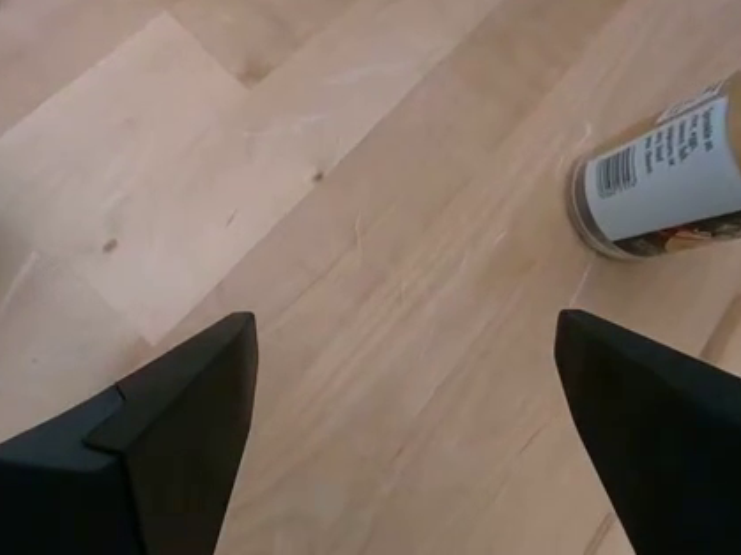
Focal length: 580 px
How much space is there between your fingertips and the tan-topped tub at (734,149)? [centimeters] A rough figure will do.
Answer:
~15 cm
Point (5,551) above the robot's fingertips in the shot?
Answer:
no
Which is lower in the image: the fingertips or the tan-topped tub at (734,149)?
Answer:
the fingertips
